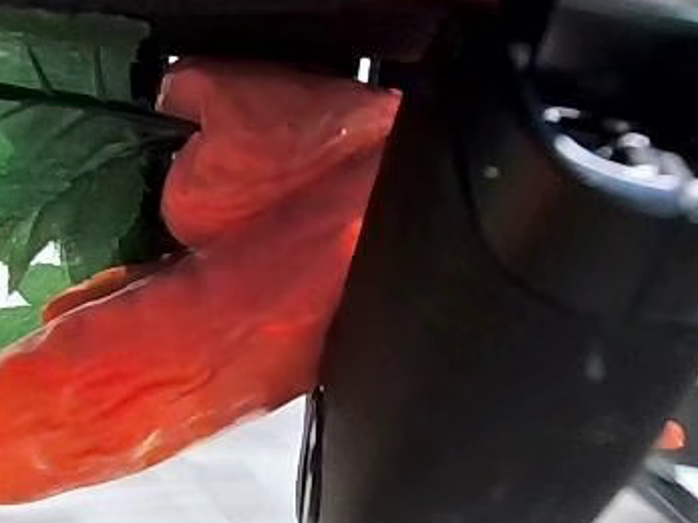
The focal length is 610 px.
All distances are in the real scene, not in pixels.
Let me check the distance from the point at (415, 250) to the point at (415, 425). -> Best guess: 2.1 centimeters.
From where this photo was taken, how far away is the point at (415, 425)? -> Estimated at 7.2 centimeters.
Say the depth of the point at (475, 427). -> 6.9 centimeters from the camera.
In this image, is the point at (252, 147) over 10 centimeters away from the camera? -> no
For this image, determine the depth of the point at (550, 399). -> Around 6.5 centimeters.
